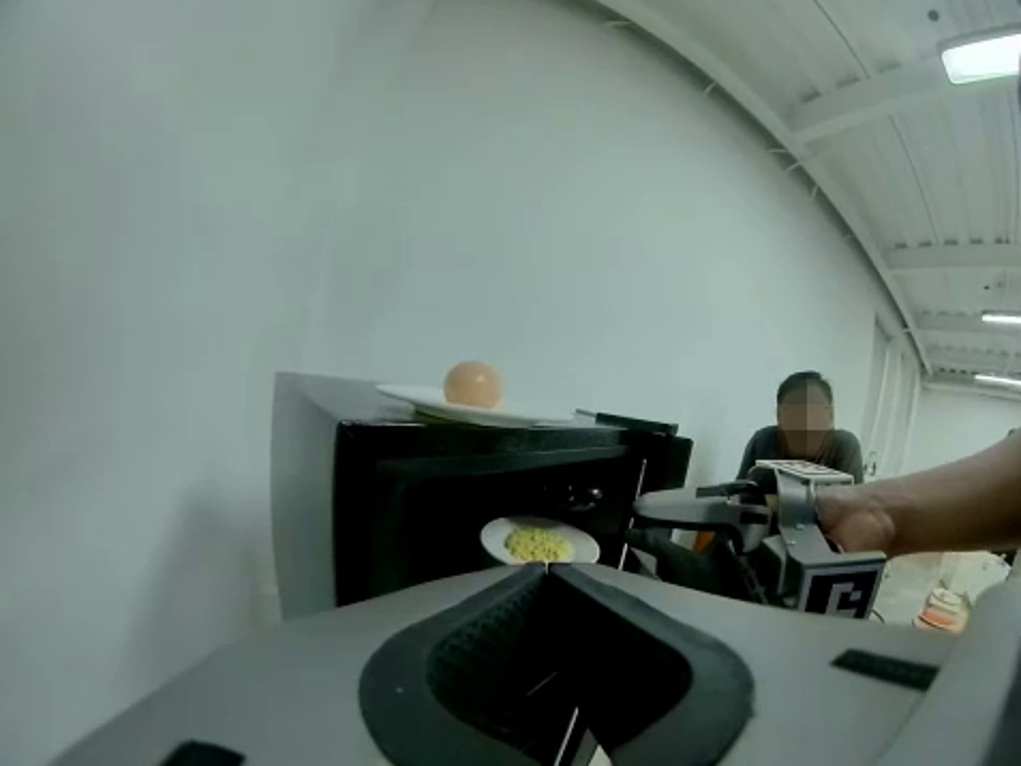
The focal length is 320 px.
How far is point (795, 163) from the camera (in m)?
1.479
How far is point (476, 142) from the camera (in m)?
0.827
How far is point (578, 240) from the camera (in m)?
1.023
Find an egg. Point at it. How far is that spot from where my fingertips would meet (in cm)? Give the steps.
Where the fingertips would meet: pixel (566, 554), depth: about 11.0 cm
Egg: pixel (471, 386), depth: about 23.5 cm
Ahead = object depth - fingertip depth = 23.5 - 11.0 = 12.5 cm
Right of the fingertips: about -6.1 cm
Down from the fingertips: about -6.8 cm
Total distance = sqrt(ahead^2 + right^2 + down^2) = sqrt(12.5^2 + (-6.1)^2 + (-6.8)^2) = 15.5 cm
